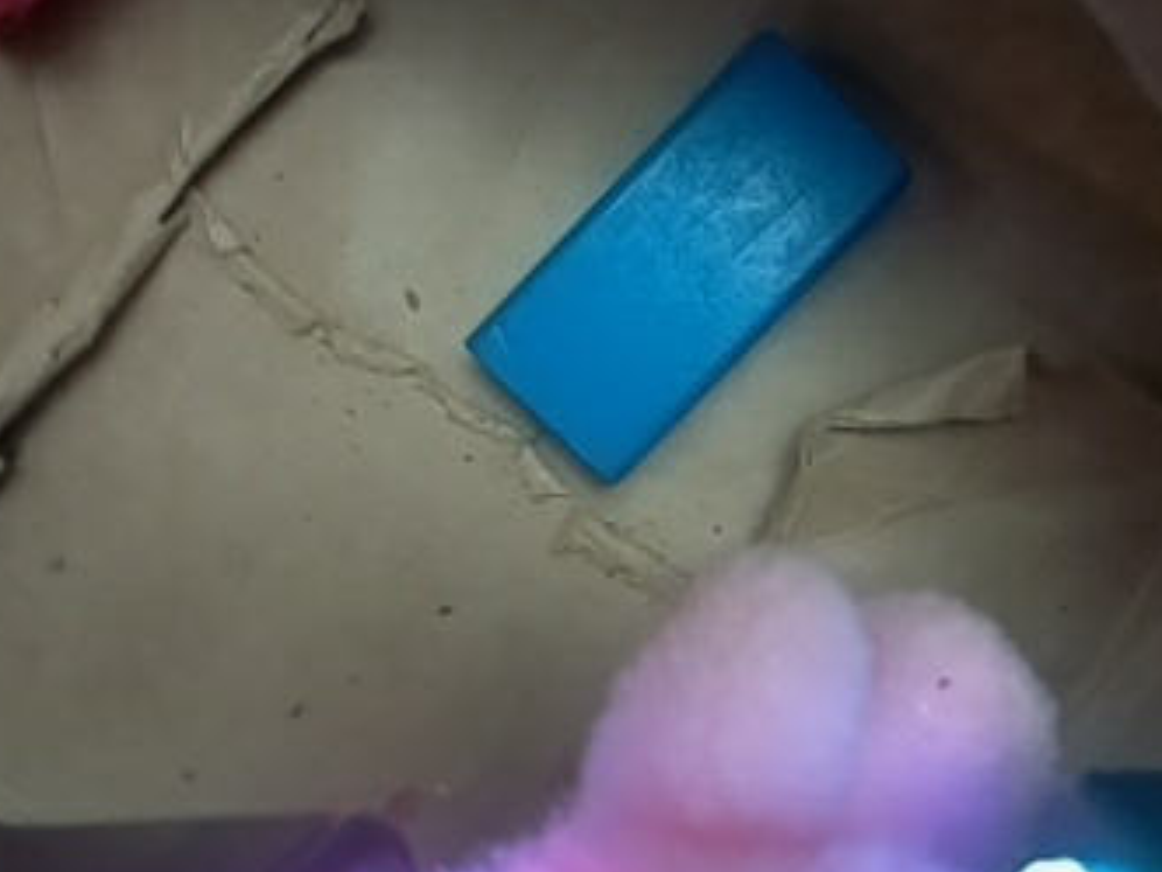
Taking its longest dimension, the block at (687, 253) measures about 70 mm.
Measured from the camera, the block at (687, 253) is 178 mm away.
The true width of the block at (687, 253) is 32 mm.
